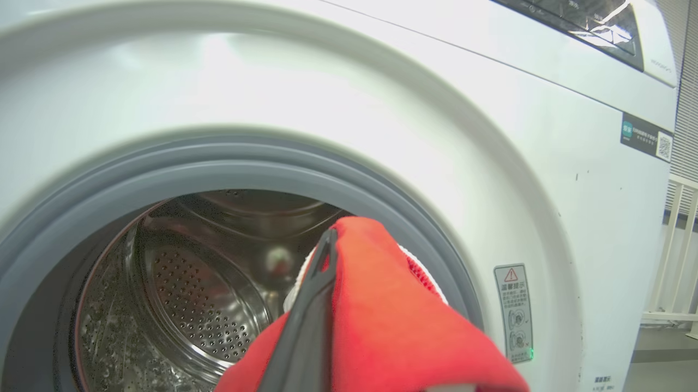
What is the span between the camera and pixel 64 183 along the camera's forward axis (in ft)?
0.41

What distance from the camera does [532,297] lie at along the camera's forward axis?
17.4cm

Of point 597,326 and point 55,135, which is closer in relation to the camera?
point 55,135

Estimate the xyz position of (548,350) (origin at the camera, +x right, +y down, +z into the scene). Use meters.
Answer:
(0.138, 0.113, 0.178)

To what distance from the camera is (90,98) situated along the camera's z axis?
0.12 m

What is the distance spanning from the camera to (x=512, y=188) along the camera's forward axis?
0.17m

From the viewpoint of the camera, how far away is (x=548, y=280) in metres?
0.17

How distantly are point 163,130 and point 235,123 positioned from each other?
35 millimetres

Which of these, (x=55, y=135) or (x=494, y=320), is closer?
(x=55, y=135)

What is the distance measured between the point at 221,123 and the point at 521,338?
23.0 cm

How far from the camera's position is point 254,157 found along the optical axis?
0.459 ft

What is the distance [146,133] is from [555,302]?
26.5 cm

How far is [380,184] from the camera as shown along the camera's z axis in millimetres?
151

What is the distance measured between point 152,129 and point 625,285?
0.30m

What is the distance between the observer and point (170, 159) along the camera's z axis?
13.3 cm

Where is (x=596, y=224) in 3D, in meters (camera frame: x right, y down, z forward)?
(0.158, 0.023, 0.165)

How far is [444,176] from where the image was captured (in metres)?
0.16

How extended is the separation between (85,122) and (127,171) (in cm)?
3.1

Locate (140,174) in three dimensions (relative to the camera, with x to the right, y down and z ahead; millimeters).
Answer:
(-105, -7, 132)

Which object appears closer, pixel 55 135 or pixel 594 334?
pixel 55 135

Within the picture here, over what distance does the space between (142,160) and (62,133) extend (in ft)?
0.13
